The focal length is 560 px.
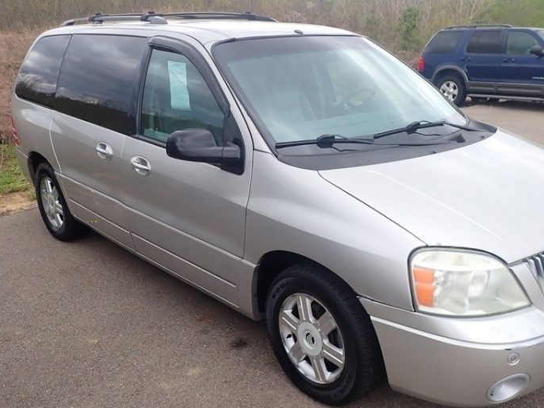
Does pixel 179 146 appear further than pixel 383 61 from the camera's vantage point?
No

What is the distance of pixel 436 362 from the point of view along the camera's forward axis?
2.30m

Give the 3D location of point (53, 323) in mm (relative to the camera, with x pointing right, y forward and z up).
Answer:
(-1493, 3930, -825)

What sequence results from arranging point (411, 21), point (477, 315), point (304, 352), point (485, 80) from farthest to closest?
point (411, 21), point (485, 80), point (304, 352), point (477, 315)

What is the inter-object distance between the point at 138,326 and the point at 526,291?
99.1 inches

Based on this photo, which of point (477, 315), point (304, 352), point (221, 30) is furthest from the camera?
point (221, 30)

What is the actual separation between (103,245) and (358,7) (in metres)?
23.1

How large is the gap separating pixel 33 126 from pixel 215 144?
2857 millimetres

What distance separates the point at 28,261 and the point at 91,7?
17650 millimetres

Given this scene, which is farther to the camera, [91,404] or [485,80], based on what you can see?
[485,80]

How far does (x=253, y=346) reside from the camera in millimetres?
3496

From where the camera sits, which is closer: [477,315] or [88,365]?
[477,315]

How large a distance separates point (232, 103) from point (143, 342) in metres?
1.62

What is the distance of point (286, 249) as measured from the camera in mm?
2815

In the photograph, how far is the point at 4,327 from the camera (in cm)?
392

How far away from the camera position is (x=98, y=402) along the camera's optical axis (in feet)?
9.94

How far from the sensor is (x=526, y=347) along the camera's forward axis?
7.28 feet

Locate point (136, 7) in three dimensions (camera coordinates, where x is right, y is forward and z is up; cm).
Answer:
(-486, 2099, 707)

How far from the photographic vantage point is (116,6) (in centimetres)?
2076

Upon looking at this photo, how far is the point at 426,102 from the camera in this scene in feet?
12.2

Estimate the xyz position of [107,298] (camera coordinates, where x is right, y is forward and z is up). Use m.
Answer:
(-1.22, 4.25, -0.71)

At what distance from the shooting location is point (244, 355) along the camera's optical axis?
341cm

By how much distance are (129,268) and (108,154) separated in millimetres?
1131
